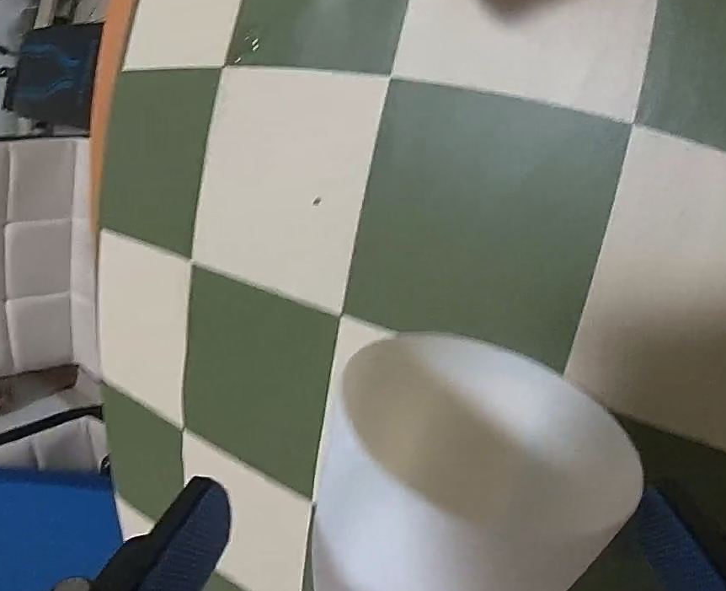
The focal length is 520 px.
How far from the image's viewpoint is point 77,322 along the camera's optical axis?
78.8 cm

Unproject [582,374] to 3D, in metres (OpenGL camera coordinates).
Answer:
(0.060, -0.021, -0.132)

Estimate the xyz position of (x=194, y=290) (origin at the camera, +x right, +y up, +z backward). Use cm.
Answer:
(-6.9, 0.3, -20.4)

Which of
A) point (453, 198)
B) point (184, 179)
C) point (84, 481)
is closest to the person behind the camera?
point (453, 198)

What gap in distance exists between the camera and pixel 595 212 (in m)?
0.125

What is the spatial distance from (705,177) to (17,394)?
5.272 ft

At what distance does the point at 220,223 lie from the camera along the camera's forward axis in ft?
0.630

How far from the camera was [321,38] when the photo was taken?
0.524 ft

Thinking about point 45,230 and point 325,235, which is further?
point 45,230

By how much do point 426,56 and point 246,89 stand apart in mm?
71

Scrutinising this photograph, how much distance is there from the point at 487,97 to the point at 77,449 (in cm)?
90.5

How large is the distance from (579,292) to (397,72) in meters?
0.085

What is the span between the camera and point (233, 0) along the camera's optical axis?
0.177 meters

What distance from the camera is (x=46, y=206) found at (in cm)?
72.4

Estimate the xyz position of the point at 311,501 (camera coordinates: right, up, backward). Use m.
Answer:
(-0.022, -0.079, -0.190)

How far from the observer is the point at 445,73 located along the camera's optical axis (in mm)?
140

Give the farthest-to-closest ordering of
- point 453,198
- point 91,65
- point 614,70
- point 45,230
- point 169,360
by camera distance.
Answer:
1. point 91,65
2. point 45,230
3. point 169,360
4. point 453,198
5. point 614,70

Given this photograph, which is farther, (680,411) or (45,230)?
(45,230)

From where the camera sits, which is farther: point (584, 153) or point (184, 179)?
point (184, 179)

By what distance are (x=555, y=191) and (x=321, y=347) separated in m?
0.092

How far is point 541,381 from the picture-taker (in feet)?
0.447

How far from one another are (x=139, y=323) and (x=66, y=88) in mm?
1274

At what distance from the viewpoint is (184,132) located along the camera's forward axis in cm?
19.6
